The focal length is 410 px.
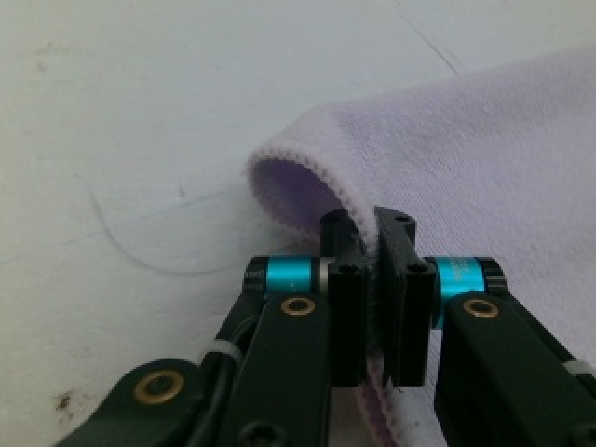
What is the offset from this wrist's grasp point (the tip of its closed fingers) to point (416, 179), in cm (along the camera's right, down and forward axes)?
(1.9, -2.1, 0.9)

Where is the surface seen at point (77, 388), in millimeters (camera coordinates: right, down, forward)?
(-49, 37, 92)

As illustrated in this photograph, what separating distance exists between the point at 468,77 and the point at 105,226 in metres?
0.132

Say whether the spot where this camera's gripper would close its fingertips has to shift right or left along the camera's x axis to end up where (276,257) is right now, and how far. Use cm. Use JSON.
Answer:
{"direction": "left", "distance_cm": 2.1}

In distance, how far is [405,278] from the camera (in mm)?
72

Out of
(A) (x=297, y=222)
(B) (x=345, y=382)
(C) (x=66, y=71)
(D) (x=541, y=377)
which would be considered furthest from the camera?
(C) (x=66, y=71)

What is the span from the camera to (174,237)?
0.375 feet

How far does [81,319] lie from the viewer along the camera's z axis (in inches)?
3.95

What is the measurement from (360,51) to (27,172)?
127mm

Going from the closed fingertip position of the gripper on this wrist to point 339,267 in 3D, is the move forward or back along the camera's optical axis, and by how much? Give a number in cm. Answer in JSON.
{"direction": "back", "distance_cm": 3.6}

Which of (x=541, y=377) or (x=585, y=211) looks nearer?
(x=541, y=377)

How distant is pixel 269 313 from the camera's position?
0.068 meters

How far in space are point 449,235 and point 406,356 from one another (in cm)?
4.7

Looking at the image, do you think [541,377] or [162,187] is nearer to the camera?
[541,377]

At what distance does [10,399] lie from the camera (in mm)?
90

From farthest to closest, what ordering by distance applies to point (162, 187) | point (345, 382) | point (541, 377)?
1. point (162, 187)
2. point (345, 382)
3. point (541, 377)

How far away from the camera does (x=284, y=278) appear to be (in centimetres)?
7.9

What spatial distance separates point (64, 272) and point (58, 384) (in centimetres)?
2.7

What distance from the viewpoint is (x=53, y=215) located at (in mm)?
114

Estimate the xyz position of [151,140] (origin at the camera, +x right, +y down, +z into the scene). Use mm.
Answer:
(-46, -26, 131)

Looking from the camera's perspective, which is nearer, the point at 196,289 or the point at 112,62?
the point at 196,289

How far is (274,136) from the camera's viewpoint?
0.451 ft

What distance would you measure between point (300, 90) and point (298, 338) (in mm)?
112

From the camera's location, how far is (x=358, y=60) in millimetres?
164

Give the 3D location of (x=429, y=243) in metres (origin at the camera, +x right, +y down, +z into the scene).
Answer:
(0.036, 0.005, 0.107)

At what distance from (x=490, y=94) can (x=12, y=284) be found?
0.158m

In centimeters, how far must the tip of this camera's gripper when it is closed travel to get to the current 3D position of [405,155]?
3.5
